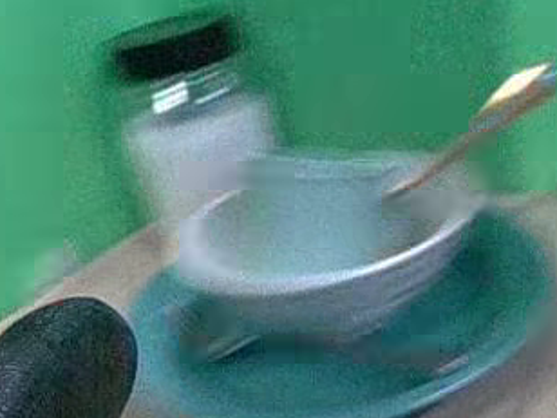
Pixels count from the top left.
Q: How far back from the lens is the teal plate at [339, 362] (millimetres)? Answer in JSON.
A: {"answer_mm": 347}
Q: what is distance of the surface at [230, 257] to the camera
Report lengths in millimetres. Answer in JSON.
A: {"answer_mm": 363}
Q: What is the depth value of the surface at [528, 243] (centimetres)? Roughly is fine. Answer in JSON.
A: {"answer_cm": 37}
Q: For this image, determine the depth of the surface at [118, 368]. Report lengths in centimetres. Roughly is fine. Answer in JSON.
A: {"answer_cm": 10}
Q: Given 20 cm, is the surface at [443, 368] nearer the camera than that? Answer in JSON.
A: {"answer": false}
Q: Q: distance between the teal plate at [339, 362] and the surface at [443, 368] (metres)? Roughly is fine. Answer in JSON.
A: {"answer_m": 0.05}
